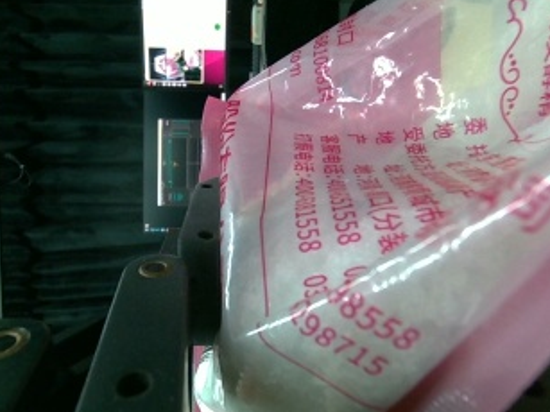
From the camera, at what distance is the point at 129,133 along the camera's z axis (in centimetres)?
228.3

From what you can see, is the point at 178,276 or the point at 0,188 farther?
the point at 0,188

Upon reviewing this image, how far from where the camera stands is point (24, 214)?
7.391 ft

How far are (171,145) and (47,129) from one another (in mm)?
851

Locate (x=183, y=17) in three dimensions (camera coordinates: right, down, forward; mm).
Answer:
(-466, -960, 1952)

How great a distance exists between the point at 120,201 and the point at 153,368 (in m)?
2.433

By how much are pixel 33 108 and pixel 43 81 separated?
0.559ft

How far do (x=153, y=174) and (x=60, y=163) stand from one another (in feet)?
2.284

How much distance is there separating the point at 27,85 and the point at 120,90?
1.777 feet

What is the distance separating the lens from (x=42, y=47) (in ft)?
7.179

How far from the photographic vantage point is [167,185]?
2.019 m

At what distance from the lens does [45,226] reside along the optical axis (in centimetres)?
227.3

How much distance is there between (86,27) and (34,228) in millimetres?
1235

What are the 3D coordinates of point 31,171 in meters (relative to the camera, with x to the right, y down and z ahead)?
(-1.461, -0.209, 2.238)

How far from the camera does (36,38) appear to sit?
2180 millimetres

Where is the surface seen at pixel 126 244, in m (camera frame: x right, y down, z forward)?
(-0.911, 0.236, 2.325)

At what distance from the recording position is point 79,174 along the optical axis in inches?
89.46

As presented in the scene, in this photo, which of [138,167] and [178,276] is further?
[138,167]

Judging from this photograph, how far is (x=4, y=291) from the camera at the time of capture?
7.466ft

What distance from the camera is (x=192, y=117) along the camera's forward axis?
6.570 ft
